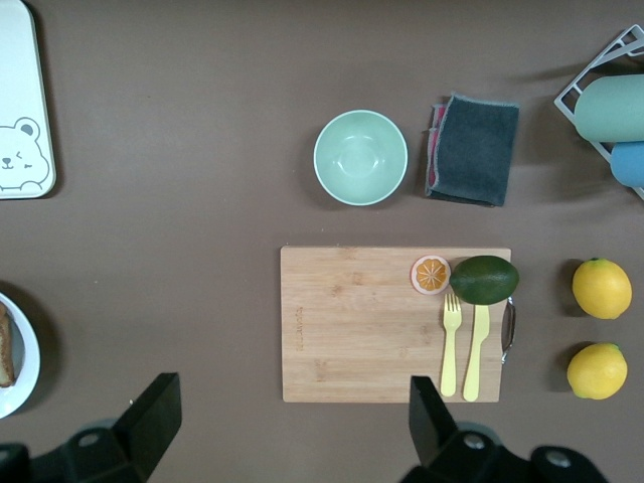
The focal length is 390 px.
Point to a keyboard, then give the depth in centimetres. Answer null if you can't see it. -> null
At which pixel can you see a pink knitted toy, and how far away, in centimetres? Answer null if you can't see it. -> null
